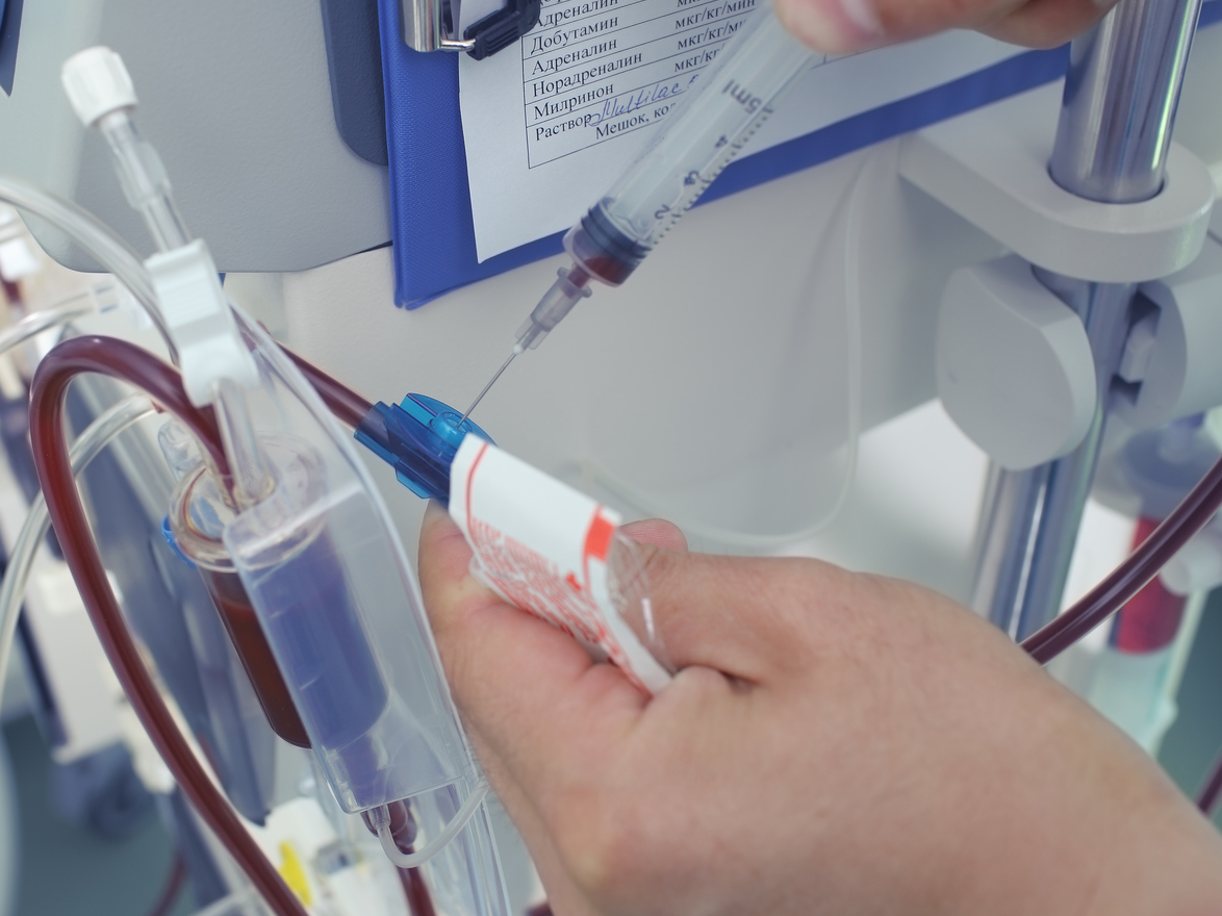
Measured across, the orange and white wrapper comes to 2.6 centimeters.
The blue plastic fitting at 418,441 is roughly 1.9 centimeters across.
The vector from the metal pole at 1093,170 to the blue plastic fitting at 418,441 has a length of 20.2 centimeters.
Of the blue plastic fitting at 418,441 and the metal pole at 1093,170, the one with the larger depth is the metal pole.
